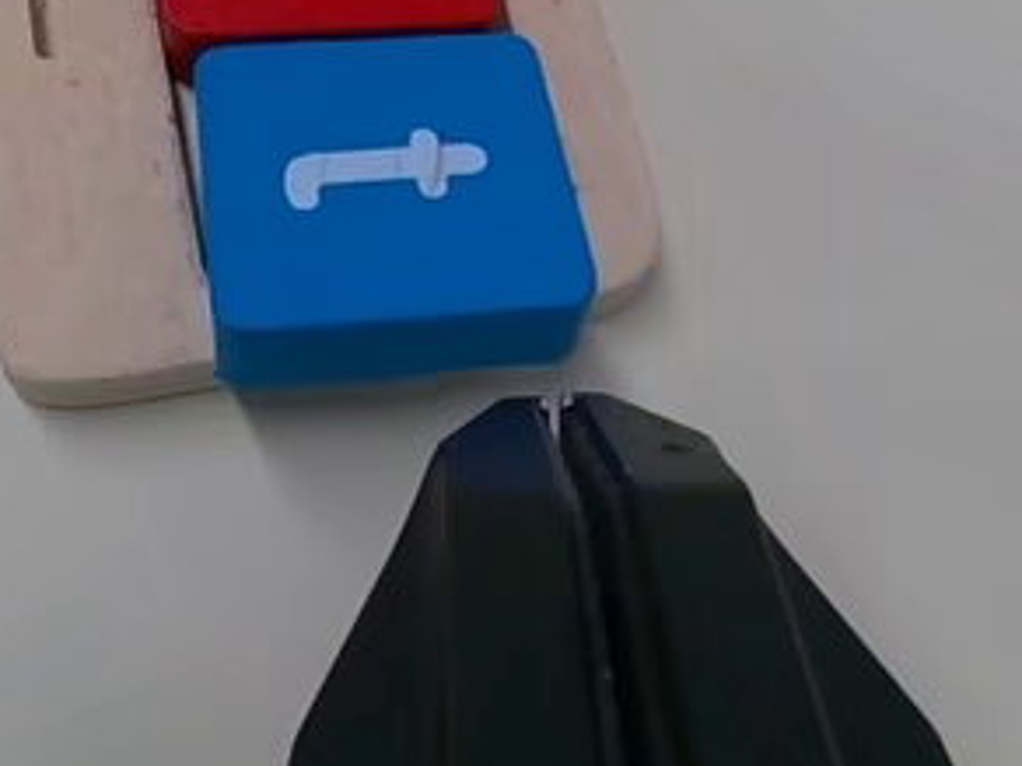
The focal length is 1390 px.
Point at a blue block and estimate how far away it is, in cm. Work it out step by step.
Location: (393, 229)
Edges: (204, 220), (574, 190)
Span in the image = √((574 - 204)² + (220 - 190)²) = 371 px
True span ≈ 3.3 cm
Distance = focal length · true span / span in the image = 1390 · 3.3 / 371 = 12.4 cm
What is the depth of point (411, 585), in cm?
7.6
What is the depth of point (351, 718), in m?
0.068
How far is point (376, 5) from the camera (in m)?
0.135
